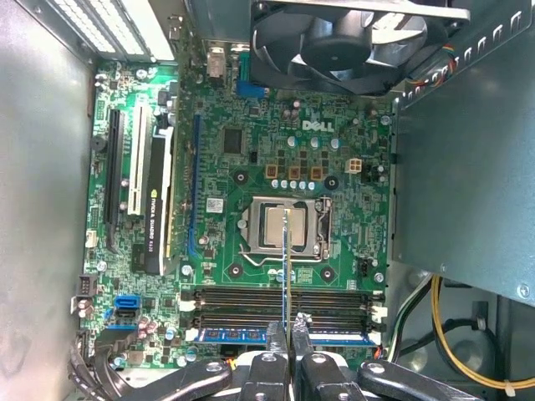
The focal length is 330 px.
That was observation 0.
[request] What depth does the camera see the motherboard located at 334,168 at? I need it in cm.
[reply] 27.5
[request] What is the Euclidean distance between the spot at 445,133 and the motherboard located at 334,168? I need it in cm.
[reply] 8.6
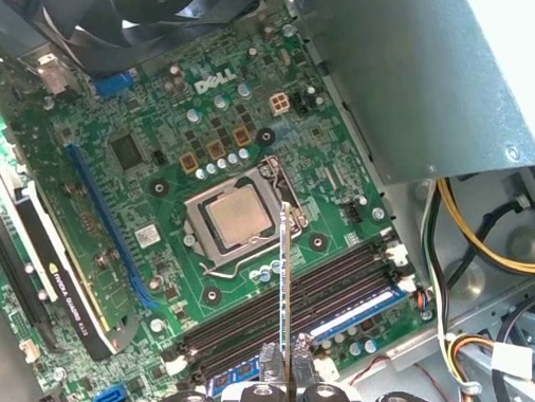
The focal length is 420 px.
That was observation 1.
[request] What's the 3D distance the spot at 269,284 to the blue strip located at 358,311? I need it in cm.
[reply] 5.7
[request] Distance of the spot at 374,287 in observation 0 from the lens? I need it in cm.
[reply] 27.5
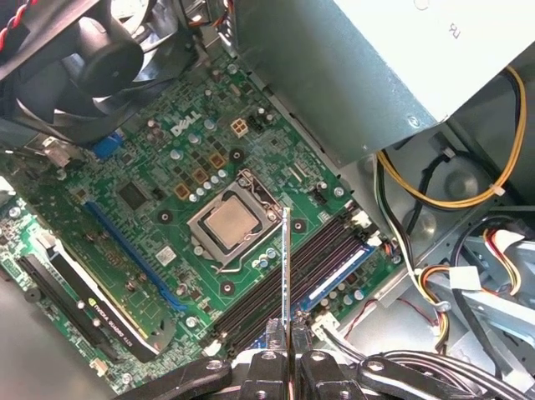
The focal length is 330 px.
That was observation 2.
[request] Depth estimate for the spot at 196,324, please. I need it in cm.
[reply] 26.2
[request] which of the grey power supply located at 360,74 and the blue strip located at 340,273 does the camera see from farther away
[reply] blue strip
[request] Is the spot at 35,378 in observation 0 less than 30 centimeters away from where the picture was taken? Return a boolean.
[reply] true
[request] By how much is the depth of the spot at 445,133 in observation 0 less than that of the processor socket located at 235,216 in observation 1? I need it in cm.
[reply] 4.4
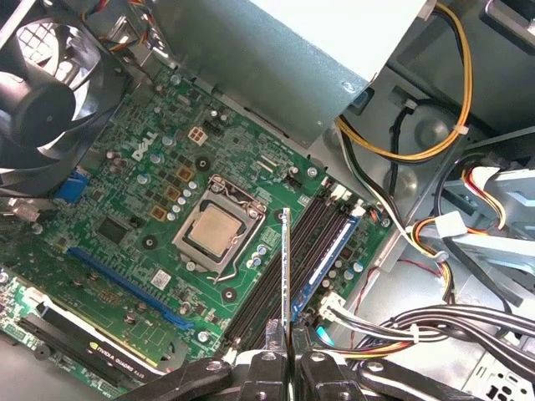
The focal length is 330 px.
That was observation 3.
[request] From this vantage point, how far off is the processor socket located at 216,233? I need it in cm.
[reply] 25.9
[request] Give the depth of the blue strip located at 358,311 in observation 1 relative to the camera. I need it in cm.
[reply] 24.9
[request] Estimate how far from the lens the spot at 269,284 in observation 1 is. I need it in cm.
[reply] 26.6
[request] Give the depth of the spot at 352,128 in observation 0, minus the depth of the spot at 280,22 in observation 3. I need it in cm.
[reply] 15.0
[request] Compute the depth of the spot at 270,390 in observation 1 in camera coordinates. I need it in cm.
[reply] 11.5
